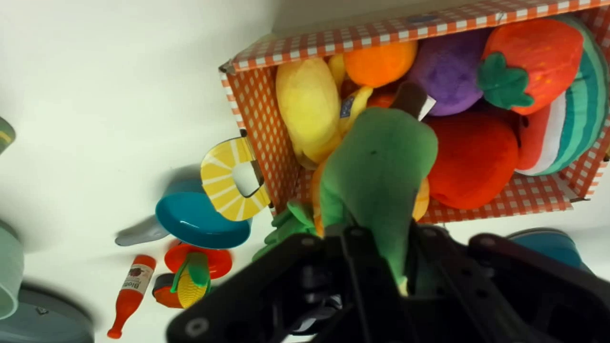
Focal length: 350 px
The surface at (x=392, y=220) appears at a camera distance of 5.4 inches.
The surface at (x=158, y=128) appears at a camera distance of 14.7 inches.
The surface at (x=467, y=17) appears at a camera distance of 8.0 inches.
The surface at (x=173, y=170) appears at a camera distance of 16.4 inches.
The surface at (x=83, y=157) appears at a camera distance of 15.7 inches.
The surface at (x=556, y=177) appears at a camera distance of 12.2 inches.
